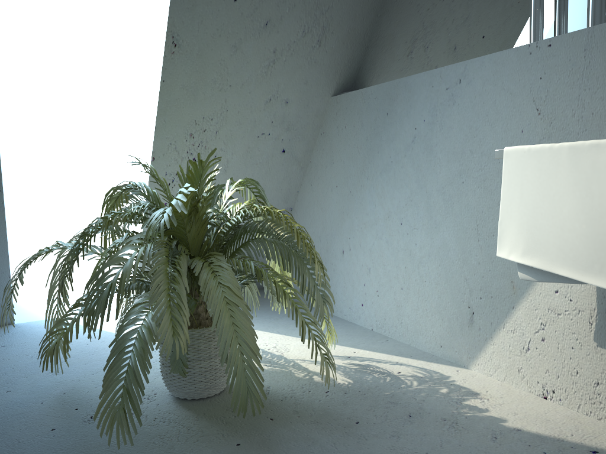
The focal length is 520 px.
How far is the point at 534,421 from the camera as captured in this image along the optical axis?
167 cm

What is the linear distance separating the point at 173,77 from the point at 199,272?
1.11 metres

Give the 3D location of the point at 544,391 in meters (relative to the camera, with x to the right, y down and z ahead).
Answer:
(0.84, 0.57, 1.83)

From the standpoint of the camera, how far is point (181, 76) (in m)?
2.43

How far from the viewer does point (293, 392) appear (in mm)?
1946

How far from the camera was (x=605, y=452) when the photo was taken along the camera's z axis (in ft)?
4.84

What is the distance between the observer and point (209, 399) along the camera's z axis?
1.90 meters

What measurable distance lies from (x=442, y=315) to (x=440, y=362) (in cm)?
20

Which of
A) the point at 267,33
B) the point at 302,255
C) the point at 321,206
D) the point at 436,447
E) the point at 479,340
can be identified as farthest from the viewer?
the point at 321,206

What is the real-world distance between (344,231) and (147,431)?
152 centimetres

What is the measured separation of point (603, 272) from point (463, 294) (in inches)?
29.5

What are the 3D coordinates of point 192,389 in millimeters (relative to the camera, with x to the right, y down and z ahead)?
(-393, 578, 1861)

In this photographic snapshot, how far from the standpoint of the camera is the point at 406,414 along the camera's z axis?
1739 millimetres

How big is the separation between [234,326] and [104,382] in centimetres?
38

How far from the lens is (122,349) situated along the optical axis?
140 cm

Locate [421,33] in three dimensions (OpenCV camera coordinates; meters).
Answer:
(0.54, -0.89, 2.40)

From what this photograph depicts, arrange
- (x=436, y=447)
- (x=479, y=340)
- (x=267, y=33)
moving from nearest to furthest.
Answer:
(x=436, y=447)
(x=479, y=340)
(x=267, y=33)

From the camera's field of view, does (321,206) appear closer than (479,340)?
No

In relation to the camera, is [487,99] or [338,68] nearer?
[487,99]

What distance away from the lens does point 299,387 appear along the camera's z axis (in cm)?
199

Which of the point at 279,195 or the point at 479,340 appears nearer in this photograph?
the point at 479,340

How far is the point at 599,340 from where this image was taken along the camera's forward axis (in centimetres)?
164

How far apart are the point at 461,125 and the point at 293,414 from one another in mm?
1261
